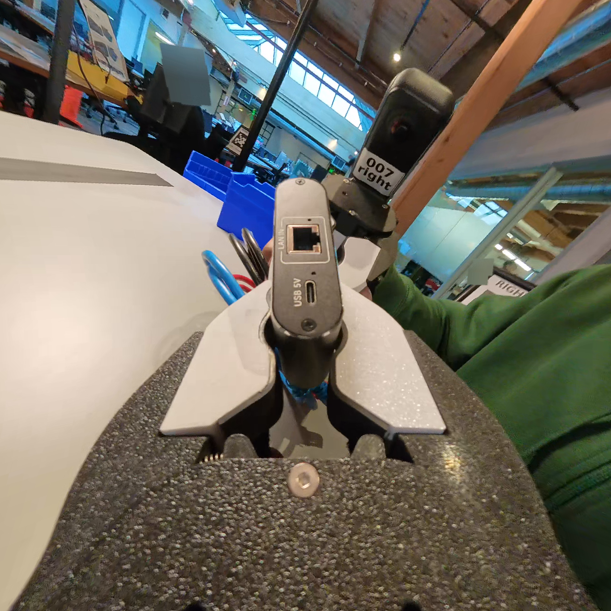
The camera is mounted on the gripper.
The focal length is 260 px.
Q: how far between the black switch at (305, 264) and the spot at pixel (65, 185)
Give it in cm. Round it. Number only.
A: 41
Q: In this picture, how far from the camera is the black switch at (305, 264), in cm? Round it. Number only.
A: 9
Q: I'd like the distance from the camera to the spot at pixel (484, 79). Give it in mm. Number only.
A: 1417
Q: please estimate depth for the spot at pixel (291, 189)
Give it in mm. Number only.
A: 107
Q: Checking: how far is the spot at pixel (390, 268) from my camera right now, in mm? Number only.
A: 326
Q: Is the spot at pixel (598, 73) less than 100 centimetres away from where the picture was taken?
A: No
